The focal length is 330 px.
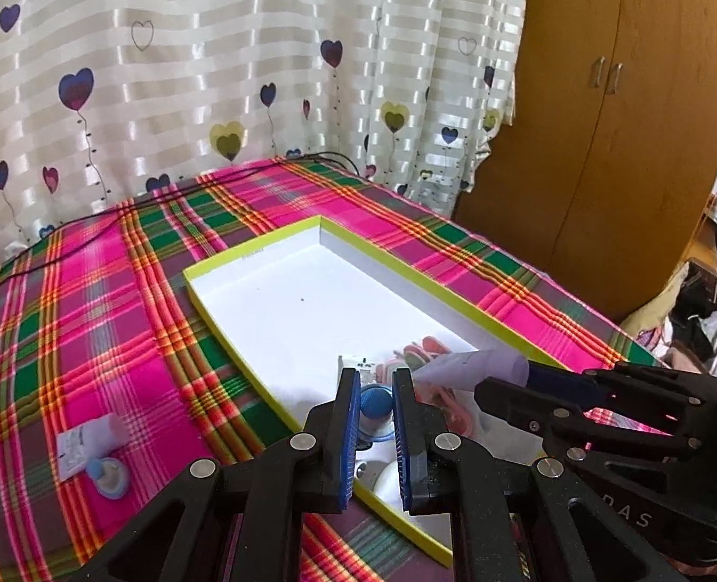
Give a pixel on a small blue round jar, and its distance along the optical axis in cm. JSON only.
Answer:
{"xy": [375, 400], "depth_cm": 11.5}

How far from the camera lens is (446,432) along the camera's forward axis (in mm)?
80

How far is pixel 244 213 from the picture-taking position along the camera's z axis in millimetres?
397

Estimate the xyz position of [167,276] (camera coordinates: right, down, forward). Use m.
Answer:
(-0.192, -0.015, 0.291)

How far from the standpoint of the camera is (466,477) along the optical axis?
0.211 feet

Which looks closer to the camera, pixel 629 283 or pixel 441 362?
pixel 441 362

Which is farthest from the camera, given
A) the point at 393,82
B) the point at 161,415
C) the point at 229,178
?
the point at 393,82

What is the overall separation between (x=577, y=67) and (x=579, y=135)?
0.695 feet

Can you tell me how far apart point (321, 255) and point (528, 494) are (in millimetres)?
292

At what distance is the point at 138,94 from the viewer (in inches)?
13.96

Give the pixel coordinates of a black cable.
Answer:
(168,193)

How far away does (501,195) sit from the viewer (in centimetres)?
98.7

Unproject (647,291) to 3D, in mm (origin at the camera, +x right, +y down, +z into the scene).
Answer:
(884, -2, 720)

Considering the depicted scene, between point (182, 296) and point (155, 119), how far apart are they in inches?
13.88

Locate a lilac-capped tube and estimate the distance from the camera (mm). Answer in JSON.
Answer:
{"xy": [469, 365], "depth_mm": 173}

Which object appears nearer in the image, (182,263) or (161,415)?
(161,415)

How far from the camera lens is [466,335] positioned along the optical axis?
25.1 centimetres

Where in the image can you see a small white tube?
[92,440]

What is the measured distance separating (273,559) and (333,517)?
0.422 ft

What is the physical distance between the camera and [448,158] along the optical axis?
0.864 meters

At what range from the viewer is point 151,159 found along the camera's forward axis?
1.432ft
